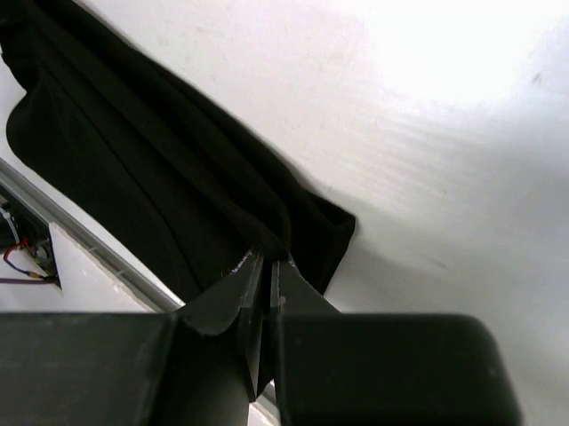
Q1. closest to cam between the spot at pixel (116, 254) and the spot at pixel (536, 370)?
A1. The spot at pixel (536, 370)

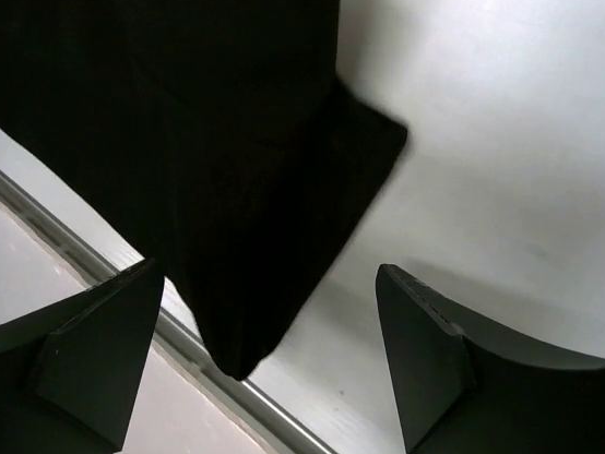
Q2. closest to cam between the spot at pixel (32, 248) and the spot at pixel (564, 252)?
A2. The spot at pixel (564, 252)

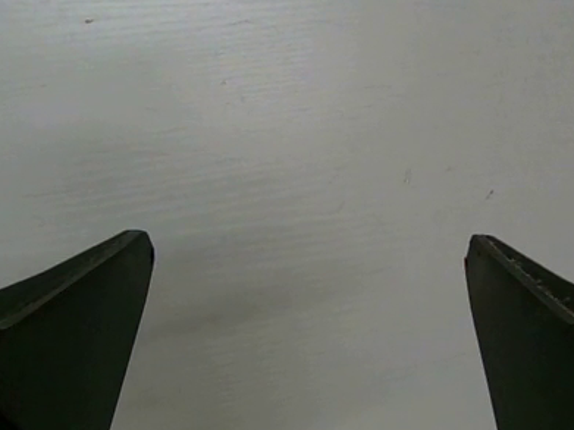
Q3. closest to cam between the spot at pixel (34, 100) and the spot at pixel (473, 226)?
A3. The spot at pixel (34, 100)

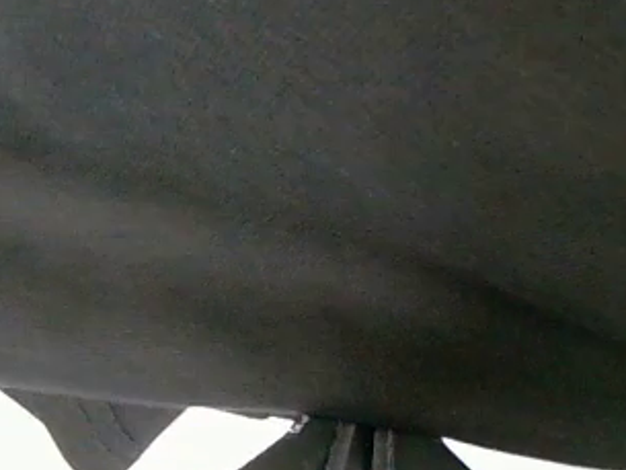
Q4. closest to cam between the spot at pixel (185, 444) and the spot at pixel (356, 97)?
A4. The spot at pixel (356, 97)

